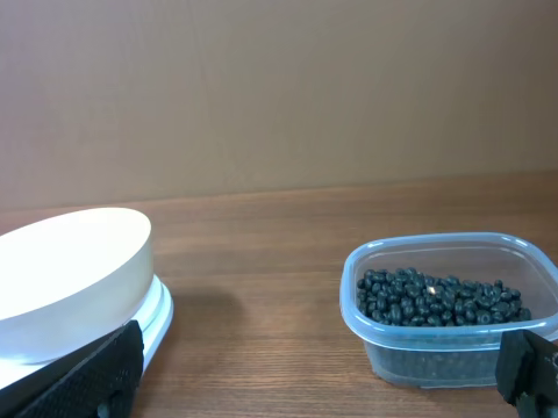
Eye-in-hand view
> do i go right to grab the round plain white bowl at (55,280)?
No.
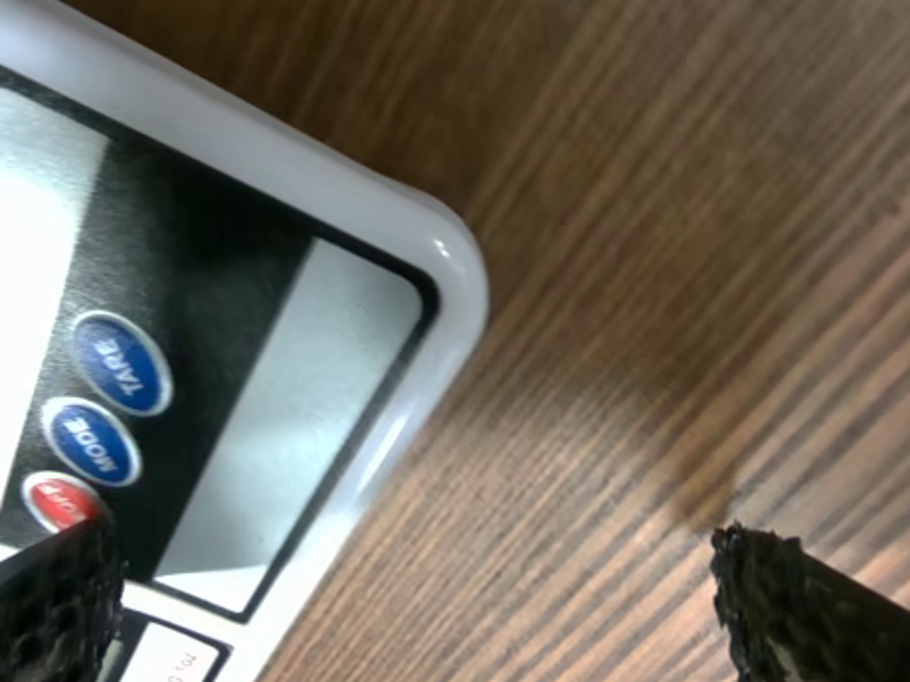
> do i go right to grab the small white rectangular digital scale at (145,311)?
No.
